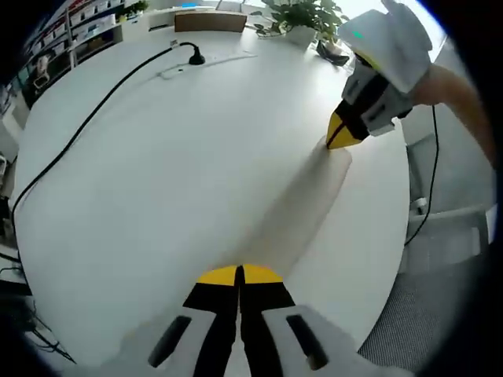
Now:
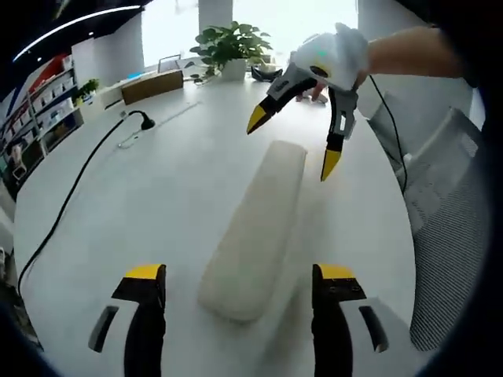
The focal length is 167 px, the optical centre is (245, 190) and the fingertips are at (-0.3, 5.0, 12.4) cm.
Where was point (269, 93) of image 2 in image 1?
[343, 97]
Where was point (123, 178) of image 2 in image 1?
[156, 112]
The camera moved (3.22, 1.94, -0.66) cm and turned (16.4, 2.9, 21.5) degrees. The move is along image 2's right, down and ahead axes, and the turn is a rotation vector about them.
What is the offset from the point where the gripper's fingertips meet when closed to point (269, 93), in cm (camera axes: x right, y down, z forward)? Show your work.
In image 1: (343, 97)
Lens distortion: too large to triangulate
Depth by eye ≈ 20.6 cm
Right of the camera ≈ 3.4 cm
Down from the camera ≈ -13.7 cm
Offset = (right, down, depth) − fingertips = (3.4, -13.7, 20.6) − (-0.3, 5.0, 12.4) = (3.7, -18.7, 8.2) cm
Is that point where the fingertips would close? no
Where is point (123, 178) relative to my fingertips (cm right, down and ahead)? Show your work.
In image 1: (156, 112)
Lens distortion: too large to triangulate
Depth by eye ≈ 22.1 cm
Right of the camera ≈ -20.1 cm
Down from the camera ≈ -1.9 cm
Offset = (right, down, depth) − fingertips = (-20.1, -1.9, 22.1) − (-0.3, 5.0, 12.4) = (-19.8, -6.9, 9.7) cm
Is that point where the fingertips would close? no
